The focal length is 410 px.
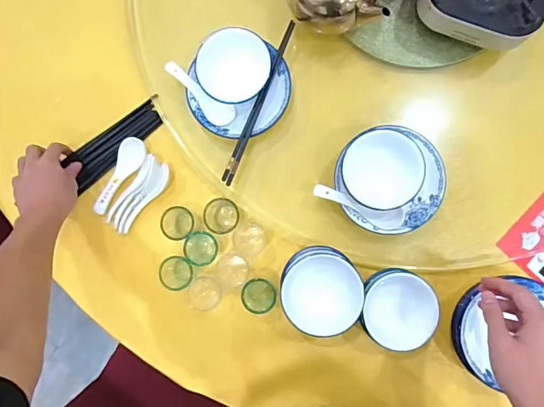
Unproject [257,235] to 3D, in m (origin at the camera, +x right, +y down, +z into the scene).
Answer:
(-0.024, 0.052, 0.660)

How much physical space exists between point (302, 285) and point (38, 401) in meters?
1.291

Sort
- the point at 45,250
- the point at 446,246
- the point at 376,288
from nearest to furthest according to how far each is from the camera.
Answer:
the point at 45,250
the point at 376,288
the point at 446,246

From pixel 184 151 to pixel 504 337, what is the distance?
0.516 metres

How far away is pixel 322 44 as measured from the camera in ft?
2.237

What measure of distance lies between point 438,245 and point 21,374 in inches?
22.30

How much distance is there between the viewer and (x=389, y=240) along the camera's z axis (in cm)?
65.0

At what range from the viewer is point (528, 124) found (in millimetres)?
666

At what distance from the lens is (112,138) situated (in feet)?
2.269

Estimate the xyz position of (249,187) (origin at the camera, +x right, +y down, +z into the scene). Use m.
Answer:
(-0.037, -0.026, 0.663)

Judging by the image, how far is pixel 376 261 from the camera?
0.654m

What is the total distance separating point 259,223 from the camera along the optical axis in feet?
2.172

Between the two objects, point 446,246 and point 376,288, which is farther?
point 446,246

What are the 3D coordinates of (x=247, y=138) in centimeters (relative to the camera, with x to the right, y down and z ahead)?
(-3.8, -10.0, 62.5)

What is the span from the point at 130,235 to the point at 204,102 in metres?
0.249

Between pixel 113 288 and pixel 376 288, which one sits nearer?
pixel 376 288

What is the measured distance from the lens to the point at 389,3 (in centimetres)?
66.0

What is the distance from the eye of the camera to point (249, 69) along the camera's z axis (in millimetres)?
597

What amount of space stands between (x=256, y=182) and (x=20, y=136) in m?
0.431

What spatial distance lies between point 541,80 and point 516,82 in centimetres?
3.9

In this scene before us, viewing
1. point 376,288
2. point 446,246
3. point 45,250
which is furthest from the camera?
point 446,246

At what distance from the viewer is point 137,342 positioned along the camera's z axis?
0.665 m
